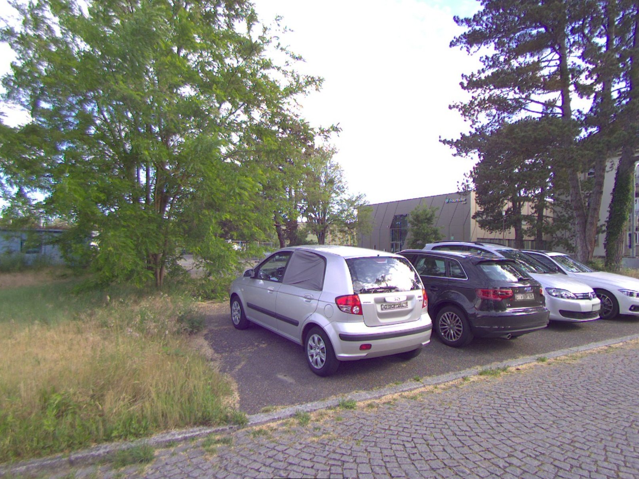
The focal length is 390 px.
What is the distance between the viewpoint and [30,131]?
9267 millimetres

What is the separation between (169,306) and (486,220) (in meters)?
46.7

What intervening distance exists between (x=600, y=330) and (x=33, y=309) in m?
10.5

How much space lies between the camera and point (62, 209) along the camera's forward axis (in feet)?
20.9

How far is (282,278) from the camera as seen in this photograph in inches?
213

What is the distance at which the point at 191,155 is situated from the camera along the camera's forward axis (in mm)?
6450

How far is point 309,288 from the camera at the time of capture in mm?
4922

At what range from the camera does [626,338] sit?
24.4 feet

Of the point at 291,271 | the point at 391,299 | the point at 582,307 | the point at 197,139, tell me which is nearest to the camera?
the point at 391,299

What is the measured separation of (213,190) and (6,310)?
426 centimetres

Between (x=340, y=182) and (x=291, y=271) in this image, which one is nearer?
(x=291, y=271)

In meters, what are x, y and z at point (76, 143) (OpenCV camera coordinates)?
(-5.40, -2.05, 8.52)

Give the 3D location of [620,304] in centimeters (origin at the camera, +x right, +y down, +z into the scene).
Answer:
(663, 138, 899)

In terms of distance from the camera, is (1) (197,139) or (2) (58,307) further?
(2) (58,307)

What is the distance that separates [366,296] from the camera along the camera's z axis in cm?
454

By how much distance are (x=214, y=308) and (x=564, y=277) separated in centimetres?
721

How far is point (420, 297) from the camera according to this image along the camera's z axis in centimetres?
510

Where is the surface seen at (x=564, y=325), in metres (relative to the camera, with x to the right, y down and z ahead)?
(4.83, 1.65, 8.02)

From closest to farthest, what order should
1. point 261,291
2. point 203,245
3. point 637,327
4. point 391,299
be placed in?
1. point 391,299
2. point 261,291
3. point 203,245
4. point 637,327

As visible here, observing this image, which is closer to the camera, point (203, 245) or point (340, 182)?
point (203, 245)

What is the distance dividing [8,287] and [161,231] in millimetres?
3643

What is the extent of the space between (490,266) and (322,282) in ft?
9.28

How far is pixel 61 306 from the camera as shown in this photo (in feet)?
23.3
